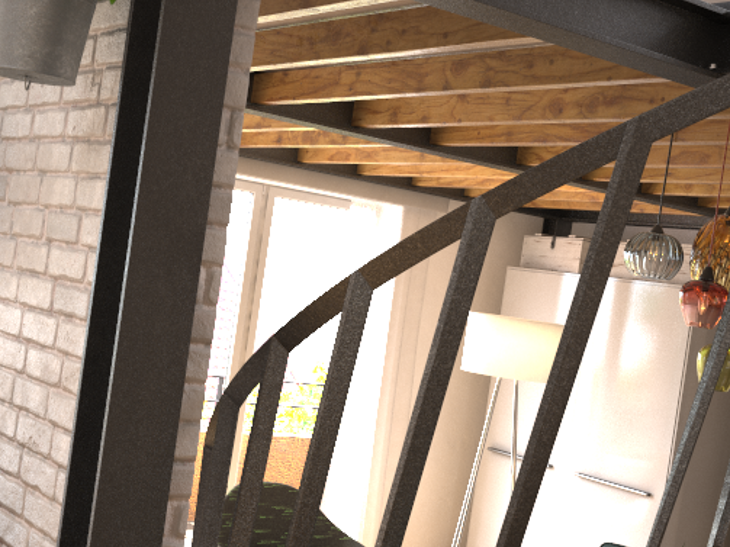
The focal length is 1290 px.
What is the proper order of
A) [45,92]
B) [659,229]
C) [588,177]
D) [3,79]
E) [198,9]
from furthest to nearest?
[588,177] > [659,229] > [3,79] > [45,92] > [198,9]

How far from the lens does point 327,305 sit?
212 centimetres

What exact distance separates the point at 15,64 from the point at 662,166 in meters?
3.10

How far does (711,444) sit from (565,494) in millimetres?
894

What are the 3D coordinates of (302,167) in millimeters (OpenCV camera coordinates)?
(-337, -572, 7008)

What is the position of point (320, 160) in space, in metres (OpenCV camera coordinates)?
(-0.24, -0.60, 6.85)

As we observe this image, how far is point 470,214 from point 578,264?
5.53m

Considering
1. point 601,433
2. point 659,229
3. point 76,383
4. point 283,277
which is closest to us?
point 76,383

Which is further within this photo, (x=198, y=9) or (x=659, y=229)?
(x=659, y=229)

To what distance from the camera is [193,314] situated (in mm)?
2193

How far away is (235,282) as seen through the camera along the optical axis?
7283 mm

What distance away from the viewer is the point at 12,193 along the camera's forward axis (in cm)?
289

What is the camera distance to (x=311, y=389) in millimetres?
7622

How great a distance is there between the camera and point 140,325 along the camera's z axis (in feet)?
7.01

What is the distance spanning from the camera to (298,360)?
7554 mm

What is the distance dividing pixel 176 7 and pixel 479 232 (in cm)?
65

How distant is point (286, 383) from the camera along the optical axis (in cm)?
752

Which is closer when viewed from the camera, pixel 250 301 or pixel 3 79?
pixel 3 79

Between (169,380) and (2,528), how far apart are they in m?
0.78

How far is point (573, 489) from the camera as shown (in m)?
7.12

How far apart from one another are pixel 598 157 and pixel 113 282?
0.89 meters

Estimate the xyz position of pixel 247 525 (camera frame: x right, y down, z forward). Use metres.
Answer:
(-0.21, 0.45, 2.27)

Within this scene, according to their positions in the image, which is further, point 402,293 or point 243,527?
point 402,293
